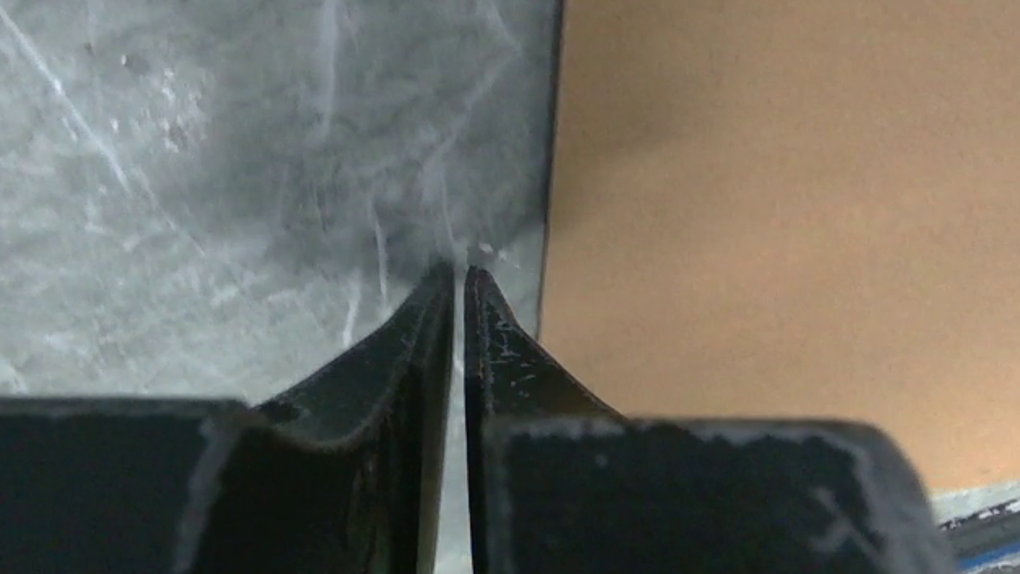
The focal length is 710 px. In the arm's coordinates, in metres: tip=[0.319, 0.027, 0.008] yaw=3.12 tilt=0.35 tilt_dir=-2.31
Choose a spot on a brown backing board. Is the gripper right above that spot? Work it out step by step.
Brown backing board: pixel (864, 191)
Going straight down, the gripper lands at: (457, 278)
Offset right in the image ~ 0.091 m
Offset up in the image ~ 0.013 m
Image right, in the arm's axes = (cos(yaw), sin(yaw)) = (cos(3.12), sin(3.12)) = (-1.000, 0.022)
Image up, in the arm's axes = (-sin(yaw), cos(yaw)) = (-0.022, -1.000)
Move = offset right * image right + offset up * image up = 0.091 * (-1.000, 0.022) + 0.013 * (-0.022, -1.000) = (-0.091, -0.011) m
New position = tip + move = (0.319, 0.027) + (-0.091, -0.011) = (0.228, 0.016) m
Distance to move = sqrt((-0.091)**2 + (-0.011)**2) = 0.092 m
Lined up (within 0.02 m)? 0.092 >= 0.02, so no
